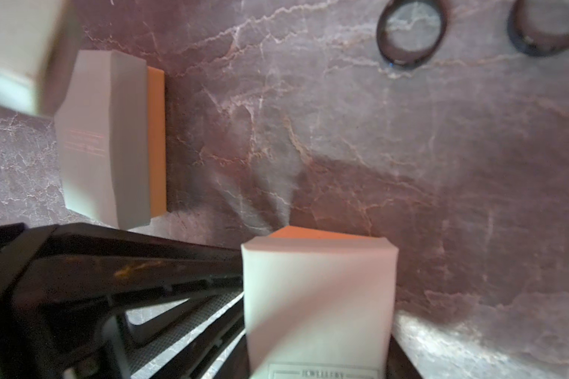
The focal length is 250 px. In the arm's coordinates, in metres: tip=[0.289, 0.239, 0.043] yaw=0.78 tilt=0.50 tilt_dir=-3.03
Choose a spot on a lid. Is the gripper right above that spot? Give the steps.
Lid: pixel (320, 297)
Spot straight below the gripper: (313, 349)
Offset right in the picture ≈ 0.006 m
Offset up in the picture ≈ 0.026 m
Picture right, in the arm's axes = (cos(yaw), sin(yaw)) = (cos(0.78), sin(0.78)) = (0.711, 0.703)
Picture up, in the arm's axes = (-sin(yaw), cos(yaw)) = (-0.703, 0.711)
Move = offset right × picture right + offset up × picture up = 0.006 × (0.711, 0.703) + 0.026 × (-0.703, 0.711) = (-0.014, 0.023) m
New position = tip + move = (0.289, 0.239) + (-0.014, 0.023) = (0.275, 0.262) m
Distance to move = √((-0.014)² + 0.023²) = 0.027 m
Lined up (within 0.02 m)? 0.027 ≥ 0.02, so no
